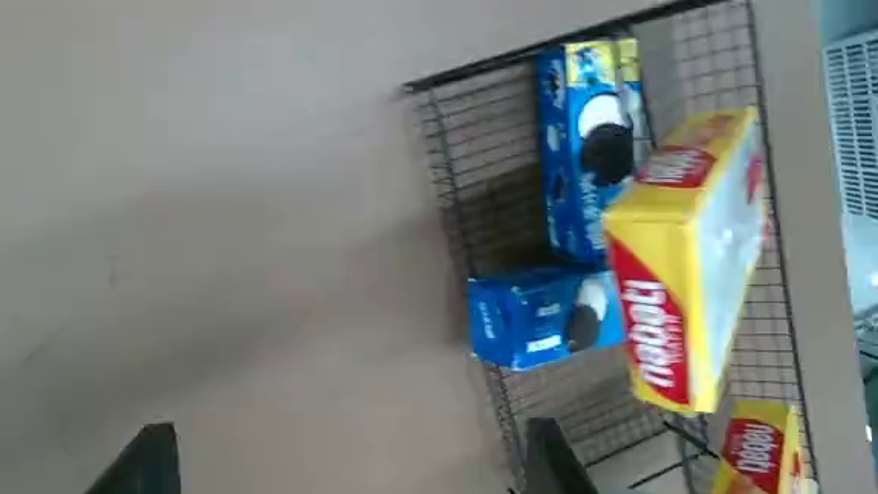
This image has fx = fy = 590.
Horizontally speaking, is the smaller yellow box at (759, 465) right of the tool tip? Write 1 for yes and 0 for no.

1

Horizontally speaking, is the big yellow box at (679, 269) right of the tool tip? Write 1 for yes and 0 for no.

1

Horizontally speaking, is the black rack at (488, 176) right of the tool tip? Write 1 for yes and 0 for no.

1

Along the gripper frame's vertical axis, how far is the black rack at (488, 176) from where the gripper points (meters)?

Go 0.05 meters up.

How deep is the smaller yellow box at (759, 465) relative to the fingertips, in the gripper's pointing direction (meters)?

0.19 meters.

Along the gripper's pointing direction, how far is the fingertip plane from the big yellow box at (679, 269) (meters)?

Around 0.08 meters forward.

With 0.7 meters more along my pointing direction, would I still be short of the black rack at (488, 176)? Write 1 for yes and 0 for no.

0

